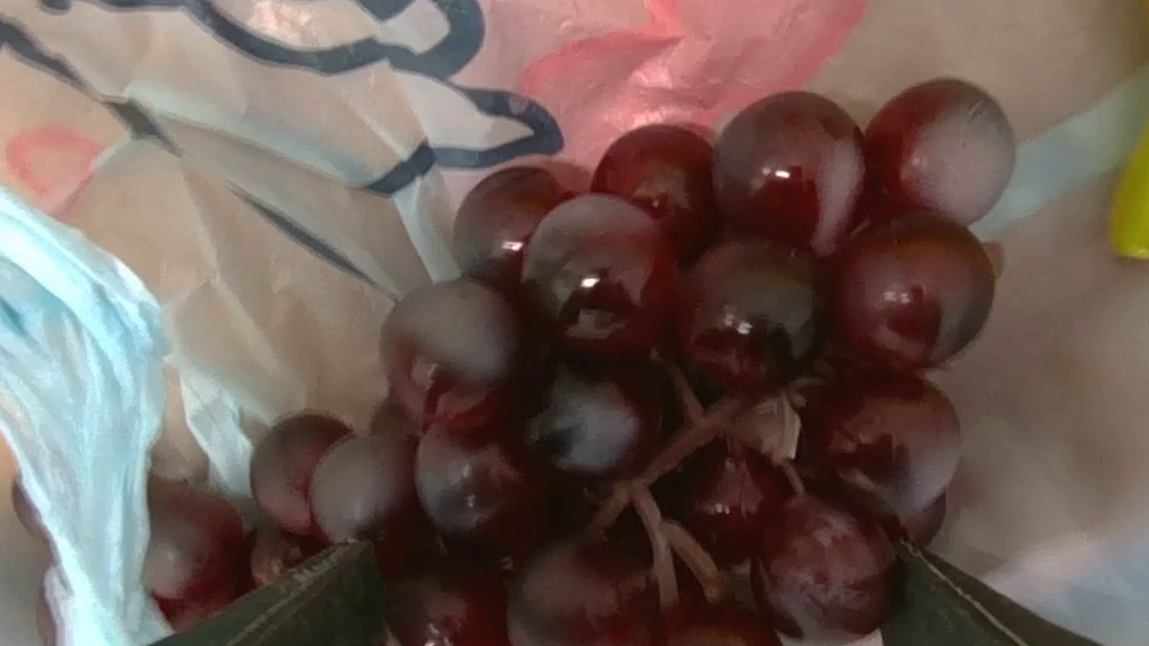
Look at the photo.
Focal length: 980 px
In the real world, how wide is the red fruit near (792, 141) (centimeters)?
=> 1.9 centimeters
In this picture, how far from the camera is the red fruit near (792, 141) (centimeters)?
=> 12.2 centimeters
